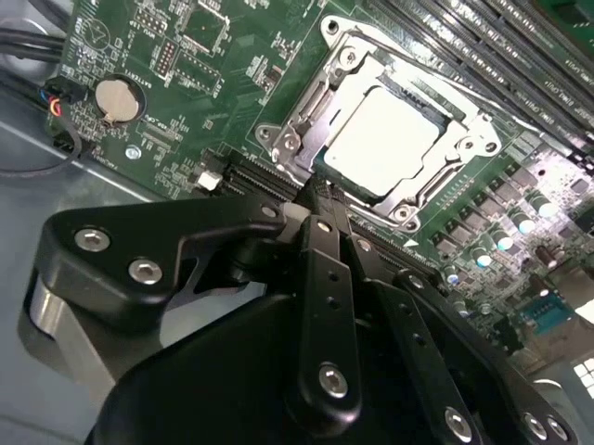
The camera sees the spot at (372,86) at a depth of 15.9 cm.
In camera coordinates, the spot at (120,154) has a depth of 19.0 cm.
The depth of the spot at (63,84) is 16.4 cm.
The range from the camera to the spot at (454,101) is 16.4 cm.
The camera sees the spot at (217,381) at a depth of 6.1 cm.
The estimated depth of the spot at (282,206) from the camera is 12.8 cm.
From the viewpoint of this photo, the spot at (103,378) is 6.2 cm away.
